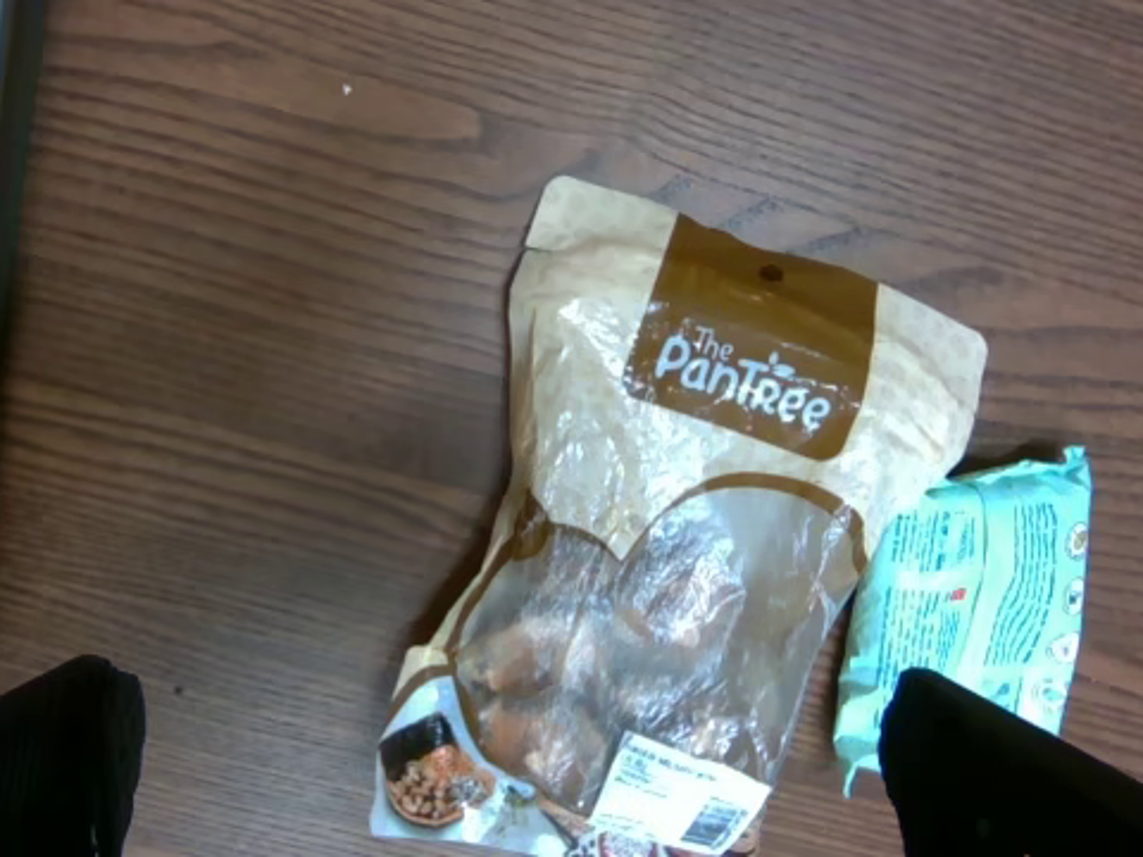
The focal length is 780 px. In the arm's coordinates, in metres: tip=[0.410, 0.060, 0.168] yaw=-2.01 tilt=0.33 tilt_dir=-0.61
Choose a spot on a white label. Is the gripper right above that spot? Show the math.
White label: pixel (677, 801)
Going straight down, the gripper lands at: (470, 462)
Error right in the picture ≈ 0.067 m
Error up in the picture ≈ -0.105 m
Picture right, in the arm's axes = (cos(yaw), sin(yaw)) = (cos(-2.01), sin(-2.01)) = (-0.425, -0.905)
Picture up, in the arm's axes = (-sin(yaw), cos(yaw)) = (0.905, -0.425)
Move = error right × picture right + error up × picture up = 0.067 × (-0.425, -0.905) + (-0.105) × (0.905, -0.425) = (-0.123, -0.016) m
Goal = tip + move = (0.410, 0.060) + (-0.123, -0.016) = (0.287, 0.044) m
Length of the move = √((-0.123)² + (-0.016)²) = 0.124 m
Lined up (within 0.02 m)? 0.124 ≥ 0.02, so no
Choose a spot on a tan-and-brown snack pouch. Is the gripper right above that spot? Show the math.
Tan-and-brown snack pouch: pixel (746, 389)
Going straight down, the gripper lands at: (470, 462)
Error right in the picture ≈ 0.082 m
Error up in the picture ≈ 0.028 m
Picture right, in the arm's axes = (cos(yaw), sin(yaw)) = (cos(-2.01), sin(-2.01)) = (-0.425, -0.905)
Picture up, in the arm's axes = (-sin(yaw), cos(yaw)) = (0.905, -0.425)
Move = error right × picture right + error up × picture up = 0.082 × (-0.425, -0.905) + 0.028 × (0.905, -0.425) = (-0.010, -0.086) m
Goal = tip + move = (0.410, 0.060) + (-0.010, -0.086) = (0.400, -0.026) m
Length of the move = √((-0.010)² + (-0.086)²) = 0.087 m
Lined up (within 0.02 m)? 0.087 ≥ 0.02, so no
